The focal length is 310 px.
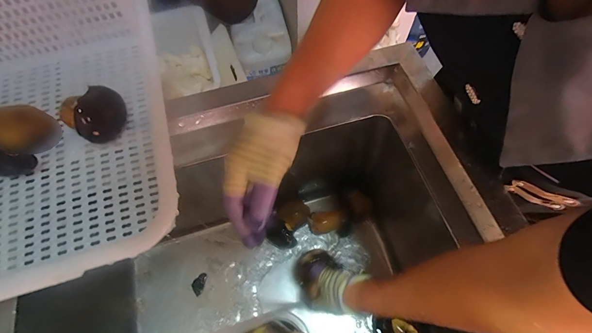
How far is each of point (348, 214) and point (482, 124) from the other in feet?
0.94

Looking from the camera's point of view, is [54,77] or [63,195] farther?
[54,77]

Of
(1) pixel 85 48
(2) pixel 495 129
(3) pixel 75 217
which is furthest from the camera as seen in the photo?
(1) pixel 85 48

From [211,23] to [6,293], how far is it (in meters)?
0.98

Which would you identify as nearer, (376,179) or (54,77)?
(54,77)

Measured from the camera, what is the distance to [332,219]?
23.37 inches

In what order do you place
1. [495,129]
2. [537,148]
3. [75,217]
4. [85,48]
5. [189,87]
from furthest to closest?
[189,87]
[85,48]
[495,129]
[75,217]
[537,148]

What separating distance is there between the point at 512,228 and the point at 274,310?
40.8cm

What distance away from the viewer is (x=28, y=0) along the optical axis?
0.894 feet

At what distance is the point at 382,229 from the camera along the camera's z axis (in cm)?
66.1

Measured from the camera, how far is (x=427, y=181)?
40.9 cm

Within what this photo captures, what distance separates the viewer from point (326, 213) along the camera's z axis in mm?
602

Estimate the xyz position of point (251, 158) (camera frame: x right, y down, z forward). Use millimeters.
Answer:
(-42, -7, 287)

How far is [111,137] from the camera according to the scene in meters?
0.39

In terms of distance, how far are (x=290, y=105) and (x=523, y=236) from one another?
0.24 metres

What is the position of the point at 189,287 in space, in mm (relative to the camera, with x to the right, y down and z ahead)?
(-200, 229, 577)

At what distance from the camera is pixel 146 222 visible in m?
0.36

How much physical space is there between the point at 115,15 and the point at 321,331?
2.033ft

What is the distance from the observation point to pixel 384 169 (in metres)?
0.56

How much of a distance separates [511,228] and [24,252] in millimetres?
558

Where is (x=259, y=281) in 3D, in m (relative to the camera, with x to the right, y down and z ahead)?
(-0.069, 0.221, 0.586)

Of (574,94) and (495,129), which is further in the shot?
(495,129)

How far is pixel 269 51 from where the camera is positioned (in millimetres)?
1013
